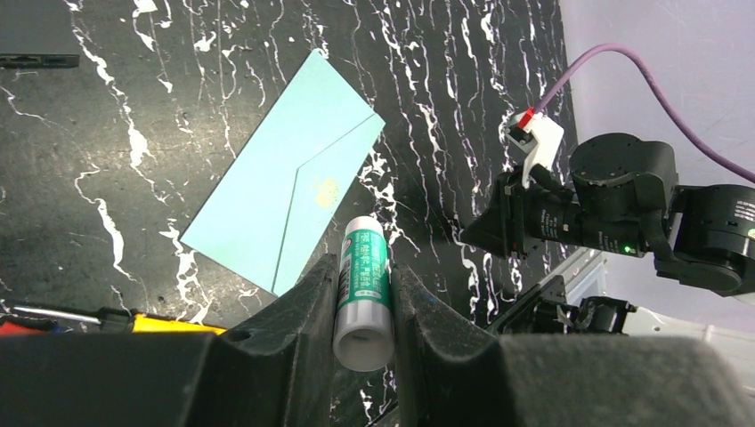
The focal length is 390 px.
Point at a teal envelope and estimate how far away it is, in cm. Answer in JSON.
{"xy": [258, 226], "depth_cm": 34.3}
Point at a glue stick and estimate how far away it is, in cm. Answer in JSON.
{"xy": [362, 331], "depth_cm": 11.5}
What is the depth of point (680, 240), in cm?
31.7
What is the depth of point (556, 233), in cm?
39.7
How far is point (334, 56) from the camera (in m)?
0.390
